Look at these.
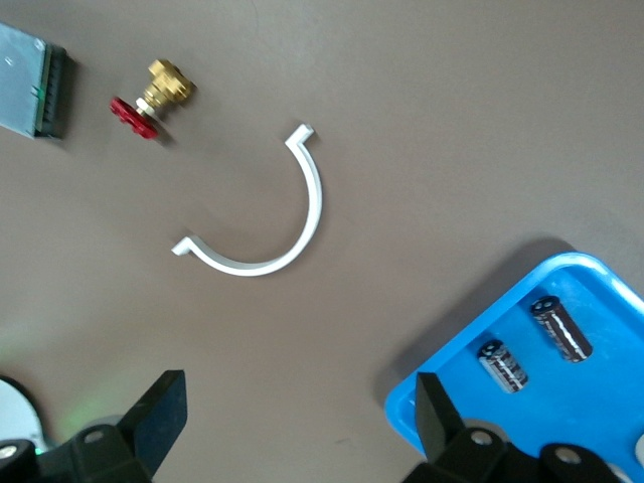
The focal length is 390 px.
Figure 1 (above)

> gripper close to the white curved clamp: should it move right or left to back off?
Right
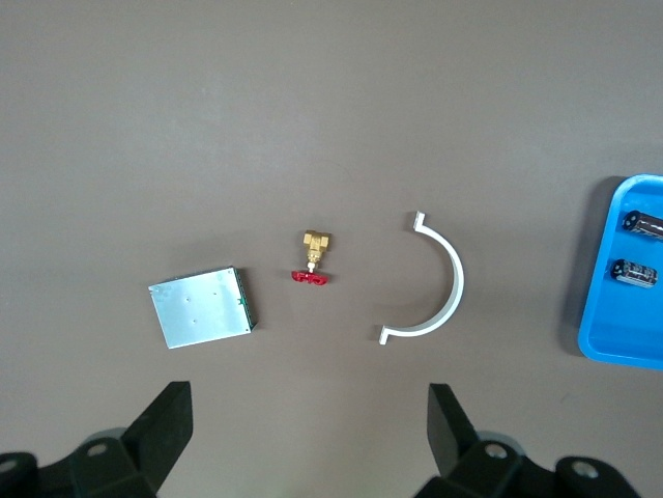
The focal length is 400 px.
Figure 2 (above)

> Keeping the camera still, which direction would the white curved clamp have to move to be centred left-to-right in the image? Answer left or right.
Left
